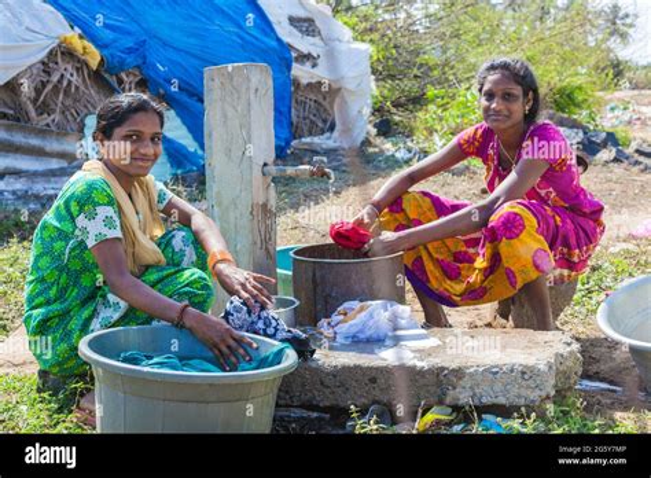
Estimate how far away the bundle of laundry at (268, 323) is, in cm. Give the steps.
Edge pixels: (224, 310), (315, 351)
Real size ≈ 31.5 cm
Size in the image = √((315 − 224)² + (351 − 310)²) = 100 px
Focal length ≈ 900 px
Distance from the camera = focal length × real size / size in the image = 900 × 31.5 / 100 = 283.5 cm
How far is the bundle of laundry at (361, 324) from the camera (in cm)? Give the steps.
Edge pixels: (317, 326), (417, 323)
Real size ≈ 36.7 cm
Size in the image = √((417 − 317)² + (326 − 323)²) = 100 px
Distance from the camera = focal length × real size / size in the image = 900 × 36.7 / 100 = 330.3 cm
